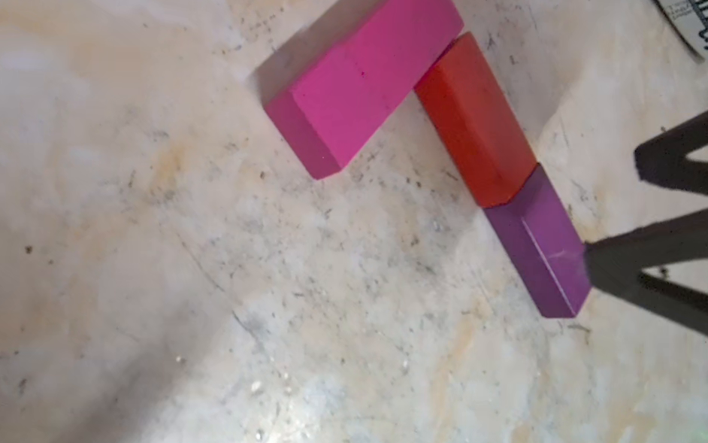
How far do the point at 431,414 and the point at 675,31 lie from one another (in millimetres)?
312

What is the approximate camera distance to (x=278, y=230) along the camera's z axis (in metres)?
0.162

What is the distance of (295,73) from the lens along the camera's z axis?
176 mm

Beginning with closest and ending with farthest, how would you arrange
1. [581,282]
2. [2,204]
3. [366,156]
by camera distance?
[2,204]
[366,156]
[581,282]

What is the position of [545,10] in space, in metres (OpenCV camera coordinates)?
(0.091, -0.097, 0.287)

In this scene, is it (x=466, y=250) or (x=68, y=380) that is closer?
(x=68, y=380)

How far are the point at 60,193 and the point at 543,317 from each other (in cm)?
21.0

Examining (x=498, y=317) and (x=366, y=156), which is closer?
(x=366, y=156)

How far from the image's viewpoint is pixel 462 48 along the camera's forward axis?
0.214 m

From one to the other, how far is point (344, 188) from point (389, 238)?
26 millimetres

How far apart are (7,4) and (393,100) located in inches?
4.77

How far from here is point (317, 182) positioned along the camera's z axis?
175mm

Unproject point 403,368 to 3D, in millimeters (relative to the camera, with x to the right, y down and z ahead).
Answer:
(16, 50, 190)

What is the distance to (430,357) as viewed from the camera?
199 millimetres

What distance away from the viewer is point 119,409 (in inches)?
4.74

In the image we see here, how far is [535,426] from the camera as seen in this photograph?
0.773 feet

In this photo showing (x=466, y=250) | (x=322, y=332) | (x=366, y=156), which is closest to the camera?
(x=322, y=332)

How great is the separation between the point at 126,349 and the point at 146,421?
0.019 m

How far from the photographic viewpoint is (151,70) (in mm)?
141

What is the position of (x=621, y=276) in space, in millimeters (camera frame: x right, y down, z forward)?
(86, 18, 193)

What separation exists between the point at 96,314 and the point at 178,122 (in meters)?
0.057

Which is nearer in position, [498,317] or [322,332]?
[322,332]

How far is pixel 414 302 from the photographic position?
0.198m
